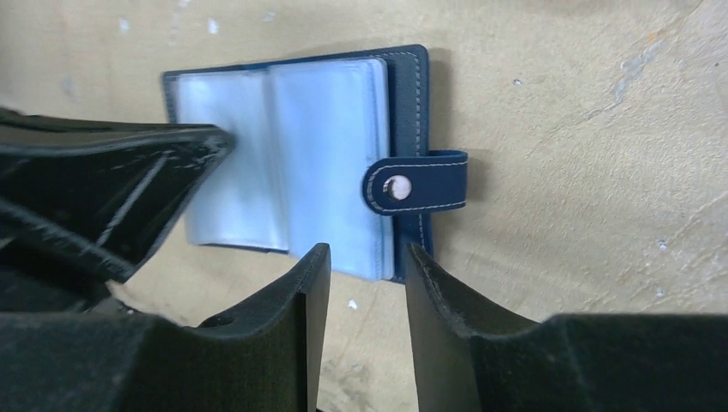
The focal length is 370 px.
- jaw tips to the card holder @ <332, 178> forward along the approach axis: 4 cm
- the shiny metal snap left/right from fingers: 1 cm right
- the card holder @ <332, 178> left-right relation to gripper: Left
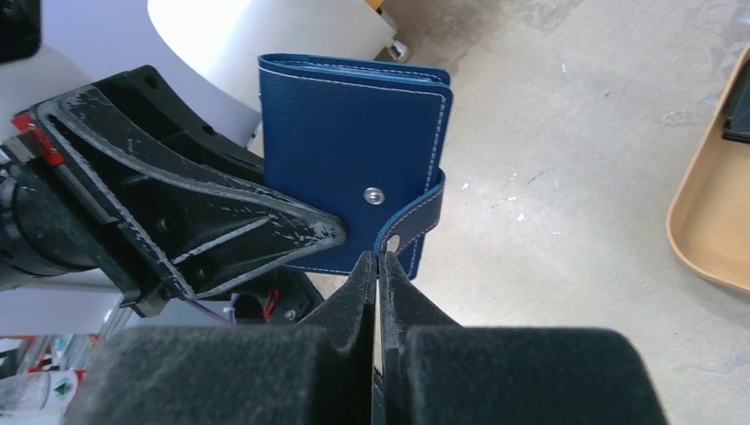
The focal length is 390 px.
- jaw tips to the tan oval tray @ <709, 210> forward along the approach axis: 10 cm
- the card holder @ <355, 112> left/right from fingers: 1 cm left
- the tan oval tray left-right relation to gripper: Right
